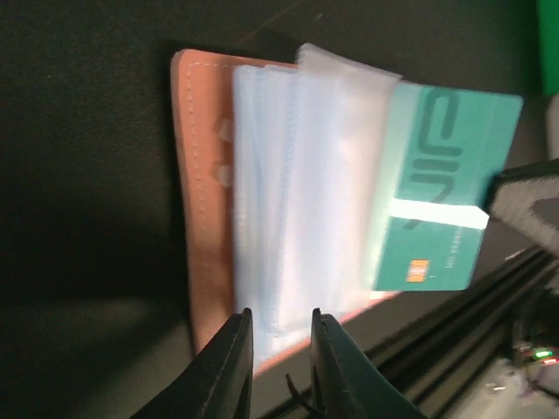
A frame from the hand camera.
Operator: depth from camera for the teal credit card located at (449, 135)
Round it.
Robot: 13 centimeters.
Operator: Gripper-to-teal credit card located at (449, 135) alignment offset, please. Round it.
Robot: Right 6 centimeters; up 4 centimeters.
